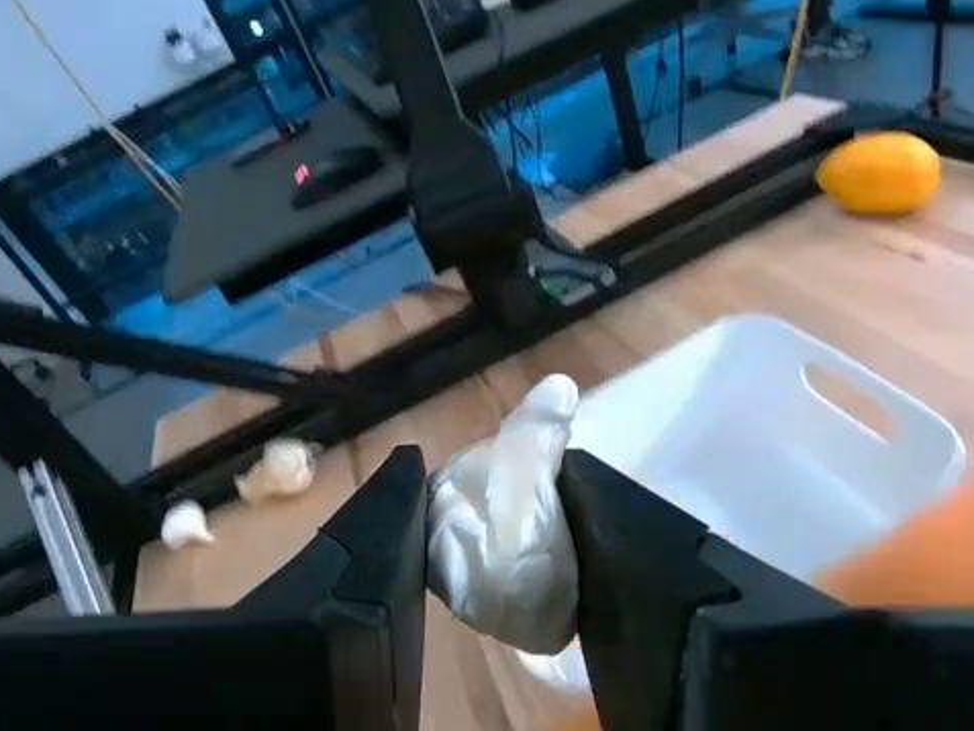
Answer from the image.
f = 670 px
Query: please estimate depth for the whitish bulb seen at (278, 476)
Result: 19.6 inches
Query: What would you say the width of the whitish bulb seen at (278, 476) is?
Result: 1.6 inches
